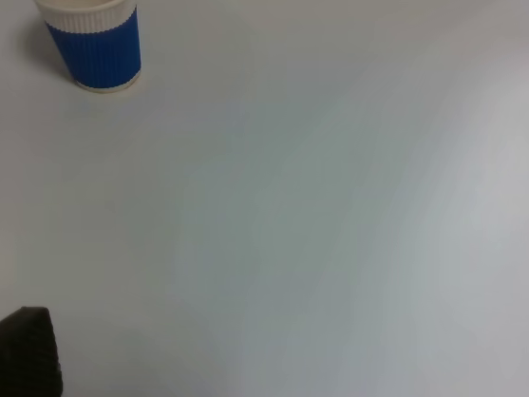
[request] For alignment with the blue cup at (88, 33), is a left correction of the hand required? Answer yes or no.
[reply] Yes
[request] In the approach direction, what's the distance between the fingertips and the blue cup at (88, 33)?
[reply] 334 millimeters
